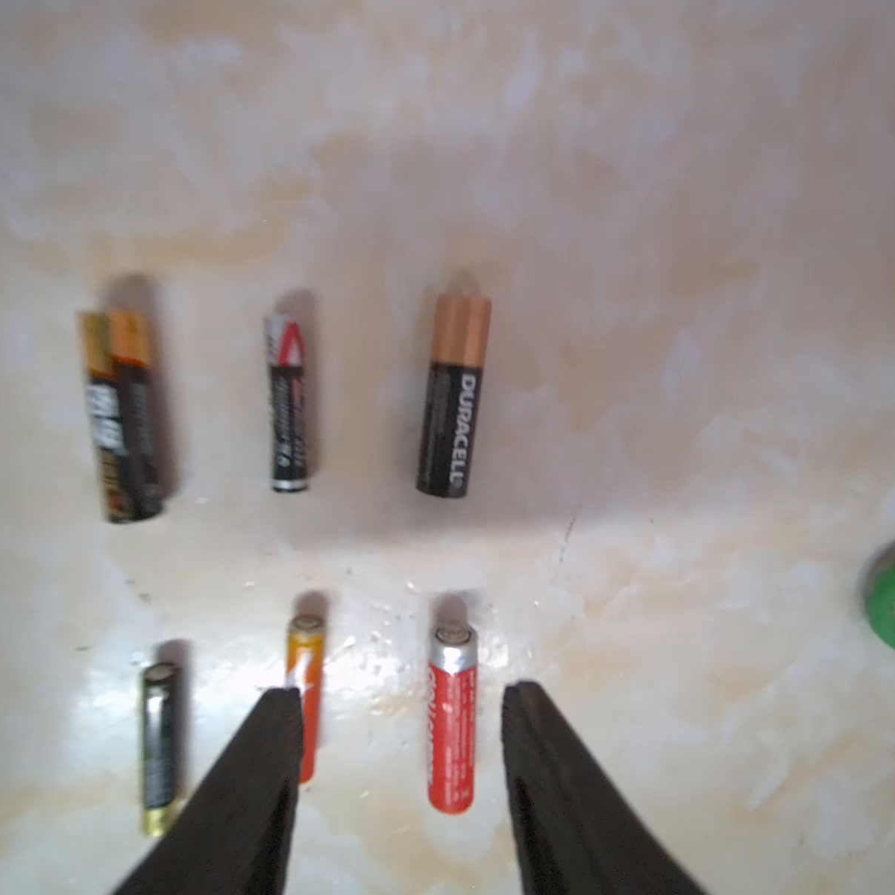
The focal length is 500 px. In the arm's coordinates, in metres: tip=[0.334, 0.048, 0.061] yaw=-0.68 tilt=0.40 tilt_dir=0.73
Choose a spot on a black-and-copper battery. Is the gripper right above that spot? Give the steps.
Black-and-copper battery: at (463, 312)
Spot straight below the gripper: (388, 611)
Gap right in the picture ~ 0.018 m
Gap up in the picture ~ 0.078 m
Picture right, in the arm's axes = (cos(yaw), sin(yaw)) = (cos(-0.68), sin(-0.68)) = (0.778, -0.629)
Picture up, in the arm's axes = (-sin(yaw), cos(yaw)) = (0.629, 0.778)
Move = gap right * picture right + gap up * picture up = 0.018 * (0.778, -0.629) + 0.078 * (0.629, 0.778) = (0.063, 0.049) m
Goal = tip + move = (0.334, 0.048) + (0.063, 0.049) = (0.397, 0.097) m
Distance to move = sqrt(0.063**2 + 0.049**2) = 0.080 m
Lined up (within 0.02 m)? 0.080 >= 0.02, so no
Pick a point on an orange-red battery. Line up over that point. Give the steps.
Orange-red battery: at (309, 629)
Spot straight below the gripper: (388, 611)
Gap right in the picture ~ -0.023 m
Gap up in the picture ~ -0.002 m
Picture right, in the arm's axes = (cos(yaw), sin(yaw)) = (cos(-0.68), sin(-0.68)) = (0.778, -0.629)
Picture up, in the arm's axes = (-sin(yaw), cos(yaw)) = (0.629, 0.778)
Move = gap right * picture right + gap up * picture up = -0.023 * (0.778, -0.629) + (-0.002) * (0.629, 0.778) = (-0.019, 0.013) m
Goal = tip + move = (0.334, 0.048) + (-0.019, 0.013) = (0.315, 0.061) m
Distance to move = sqrt((-0.019)**2 + 0.013**2) = 0.023 m
Already lined up (within 0.02 m)? 0.023 >= 0.02, so no
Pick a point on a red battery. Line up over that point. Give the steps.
Red battery: at (453, 638)
Spot straight below the gripper: (388, 611)
Gap right in the picture ~ 0.018 m
Gap up in the picture ~ -0.006 m
Picture right, in the arm's axes = (cos(yaw), sin(yaw)) = (cos(-0.68), sin(-0.68)) = (0.778, -0.629)
Picture up, in the arm's axes = (-sin(yaw), cos(yaw)) = (0.629, 0.778)
Move = gap right * picture right + gap up * picture up = 0.018 * (0.778, -0.629) + (-0.006) * (0.629, 0.778) = (0.010, -0.016) m
Goal = tip + move = (0.334, 0.048) + (0.010, -0.016) = (0.344, 0.032) m
Distance to move = sqrt(0.010**2 + (-0.016)**2) = 0.019 m
Already lined up (within 0.02 m)? 0.019 < 0.02, so yes
